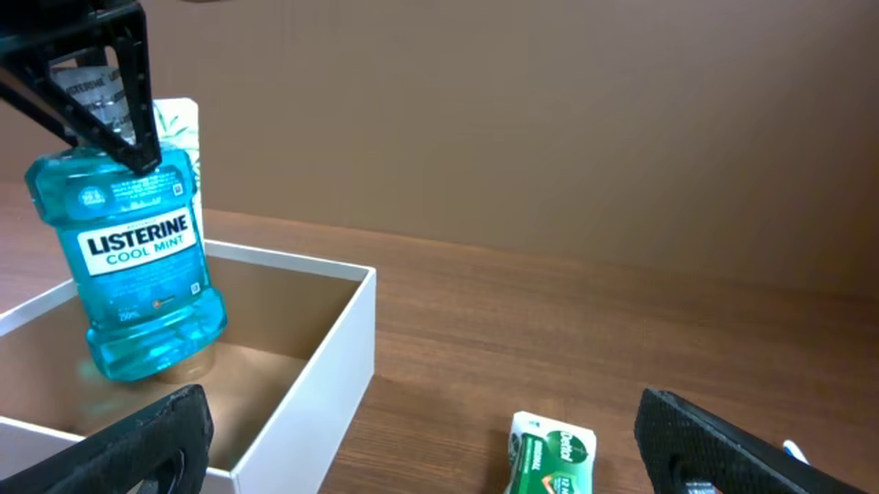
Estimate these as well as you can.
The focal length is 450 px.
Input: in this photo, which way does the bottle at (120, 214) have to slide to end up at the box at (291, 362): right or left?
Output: right
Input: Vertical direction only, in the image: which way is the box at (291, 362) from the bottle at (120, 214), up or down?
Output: down
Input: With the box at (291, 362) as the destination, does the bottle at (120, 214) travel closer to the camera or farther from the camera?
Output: farther
